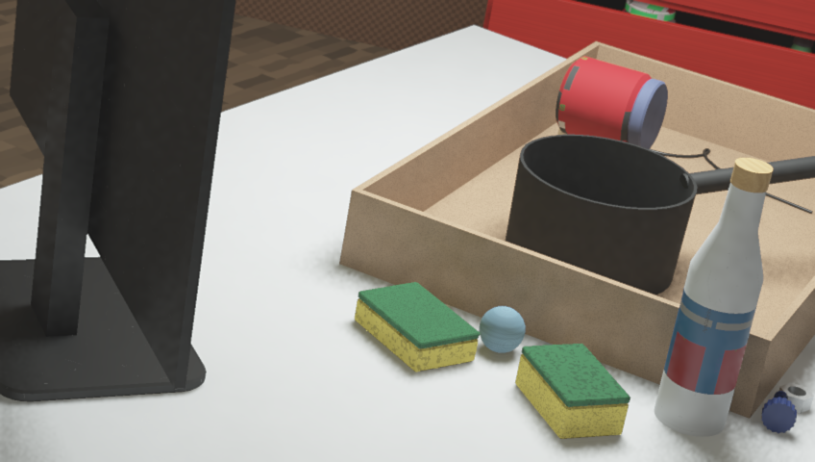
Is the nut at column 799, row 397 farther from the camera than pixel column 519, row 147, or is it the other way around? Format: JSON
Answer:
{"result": "pixel column 519, row 147"}
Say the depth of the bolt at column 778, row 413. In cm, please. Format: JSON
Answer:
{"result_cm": 160}
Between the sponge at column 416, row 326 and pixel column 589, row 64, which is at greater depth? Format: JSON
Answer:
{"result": "pixel column 589, row 64"}
